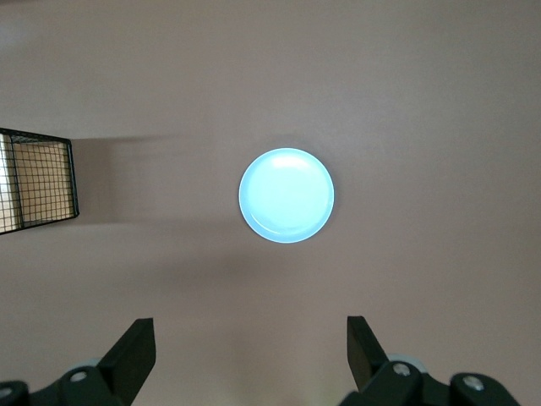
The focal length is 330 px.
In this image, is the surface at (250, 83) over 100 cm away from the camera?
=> No
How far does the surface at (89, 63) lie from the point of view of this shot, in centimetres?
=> Maybe 63.2 cm.
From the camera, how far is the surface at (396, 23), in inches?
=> Roughly 23.9 in from the viewpoint.
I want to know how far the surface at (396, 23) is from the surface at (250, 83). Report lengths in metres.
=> Best guess: 0.295 m.
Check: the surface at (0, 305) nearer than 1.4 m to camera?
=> Yes
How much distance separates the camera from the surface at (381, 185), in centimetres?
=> 64.2 cm.
